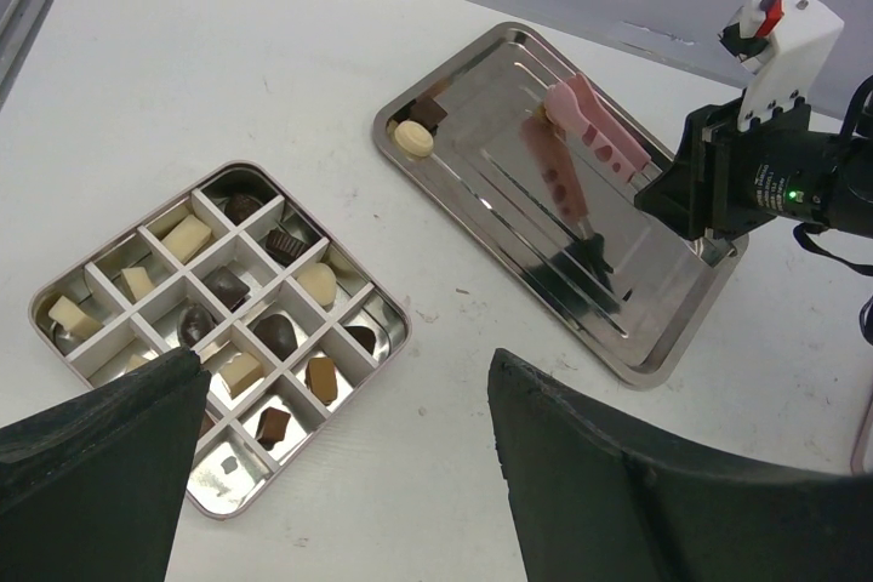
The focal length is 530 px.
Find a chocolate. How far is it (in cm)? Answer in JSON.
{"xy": [274, 330], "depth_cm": 36.3}
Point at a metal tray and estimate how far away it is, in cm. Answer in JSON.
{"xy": [628, 281], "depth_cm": 49.0}
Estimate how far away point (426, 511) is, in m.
0.375
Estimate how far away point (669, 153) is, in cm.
55.7
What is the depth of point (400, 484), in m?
0.377
